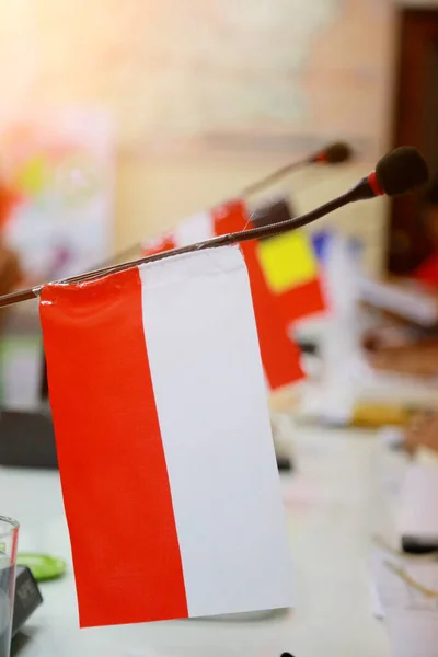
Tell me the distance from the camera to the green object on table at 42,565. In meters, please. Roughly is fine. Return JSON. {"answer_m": 1.29}
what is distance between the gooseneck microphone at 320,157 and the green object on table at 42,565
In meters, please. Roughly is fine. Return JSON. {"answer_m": 0.55}
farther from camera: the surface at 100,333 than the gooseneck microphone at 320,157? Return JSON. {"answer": false}
